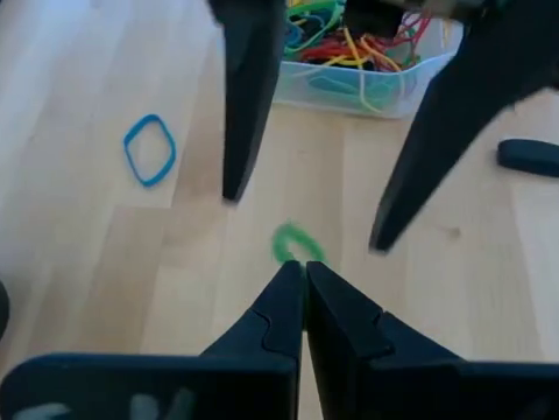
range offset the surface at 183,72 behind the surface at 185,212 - 0.062 metres
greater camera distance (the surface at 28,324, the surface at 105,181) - the surface at 105,181
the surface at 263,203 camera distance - 0.313 metres
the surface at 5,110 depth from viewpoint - 0.342 metres
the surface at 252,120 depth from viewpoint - 0.113 metres
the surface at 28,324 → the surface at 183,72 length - 0.259 metres
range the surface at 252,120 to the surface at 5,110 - 0.348 metres
